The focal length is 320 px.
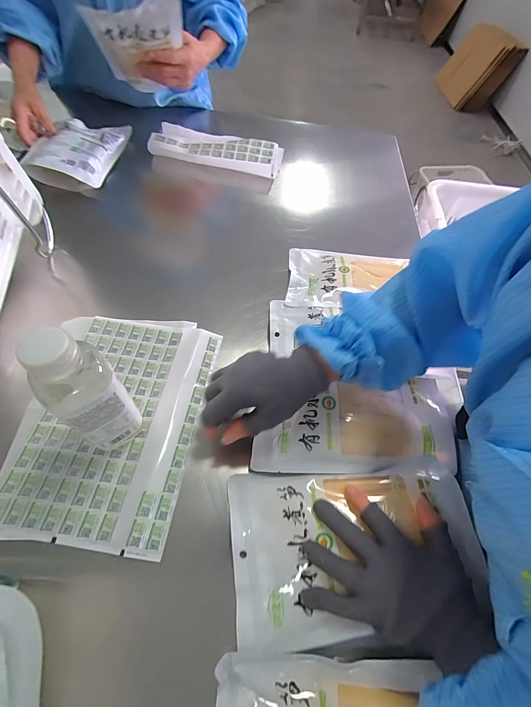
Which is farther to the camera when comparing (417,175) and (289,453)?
(417,175)

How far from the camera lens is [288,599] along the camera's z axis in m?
0.307

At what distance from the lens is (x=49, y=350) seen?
250 mm

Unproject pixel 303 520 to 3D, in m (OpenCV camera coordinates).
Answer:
(0.041, 0.179, 0.337)

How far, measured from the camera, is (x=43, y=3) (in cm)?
67.4

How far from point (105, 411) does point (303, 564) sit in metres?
0.252

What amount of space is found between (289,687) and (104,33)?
93.0 cm

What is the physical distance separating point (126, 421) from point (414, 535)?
0.330 meters

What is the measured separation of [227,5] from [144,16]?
32.7cm

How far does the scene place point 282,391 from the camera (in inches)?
12.24

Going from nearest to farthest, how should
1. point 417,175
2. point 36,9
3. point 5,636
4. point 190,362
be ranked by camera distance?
1. point 5,636
2. point 190,362
3. point 36,9
4. point 417,175

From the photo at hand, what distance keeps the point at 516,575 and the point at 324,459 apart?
7.62 inches

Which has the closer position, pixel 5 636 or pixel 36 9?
pixel 5 636

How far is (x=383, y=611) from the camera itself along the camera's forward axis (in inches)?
11.18

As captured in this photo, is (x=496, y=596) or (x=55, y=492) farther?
(x=55, y=492)

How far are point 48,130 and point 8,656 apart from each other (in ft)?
2.936

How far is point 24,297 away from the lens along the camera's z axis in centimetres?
55.6

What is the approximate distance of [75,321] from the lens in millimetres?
475

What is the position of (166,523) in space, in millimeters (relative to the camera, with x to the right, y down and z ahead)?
(-109, 186, 347)

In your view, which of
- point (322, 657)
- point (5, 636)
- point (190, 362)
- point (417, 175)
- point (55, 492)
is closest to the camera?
point (5, 636)

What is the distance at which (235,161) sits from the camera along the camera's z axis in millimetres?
720

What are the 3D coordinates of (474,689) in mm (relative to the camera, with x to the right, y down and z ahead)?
(148, 239, 224)

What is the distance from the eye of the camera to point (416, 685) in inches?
10.85
